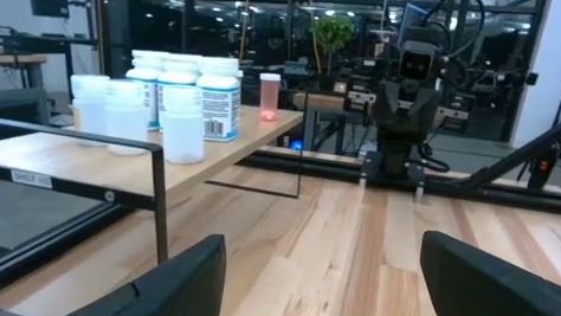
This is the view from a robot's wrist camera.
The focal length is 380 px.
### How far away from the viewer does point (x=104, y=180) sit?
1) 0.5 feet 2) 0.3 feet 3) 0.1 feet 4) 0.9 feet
4

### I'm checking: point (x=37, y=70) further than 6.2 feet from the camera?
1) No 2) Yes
2

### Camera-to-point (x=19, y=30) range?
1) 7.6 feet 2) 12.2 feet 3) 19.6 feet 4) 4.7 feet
2

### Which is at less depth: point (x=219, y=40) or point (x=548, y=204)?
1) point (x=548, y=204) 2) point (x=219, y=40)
1

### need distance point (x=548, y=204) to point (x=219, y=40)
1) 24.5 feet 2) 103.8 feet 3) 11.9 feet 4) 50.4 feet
3

